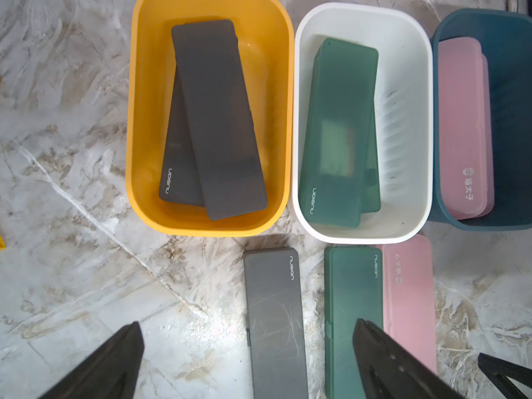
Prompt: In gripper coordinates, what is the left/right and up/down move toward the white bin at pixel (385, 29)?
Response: Move the gripper 158 millimetres to the right and 143 millimetres up.

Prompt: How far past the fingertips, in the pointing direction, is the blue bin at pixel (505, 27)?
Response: I'd say 269 millimetres.

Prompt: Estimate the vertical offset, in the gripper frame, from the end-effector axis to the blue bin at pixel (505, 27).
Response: The up/down offset of the blue bin at pixel (505, 27) from the tool axis, in the end effector's frame, is 148 millimetres up.

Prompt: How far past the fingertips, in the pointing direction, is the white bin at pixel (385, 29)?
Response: I'd say 253 millimetres.

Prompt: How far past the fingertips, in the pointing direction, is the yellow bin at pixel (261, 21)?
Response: I'd say 254 millimetres.

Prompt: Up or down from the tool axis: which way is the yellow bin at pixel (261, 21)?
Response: Move the gripper up.

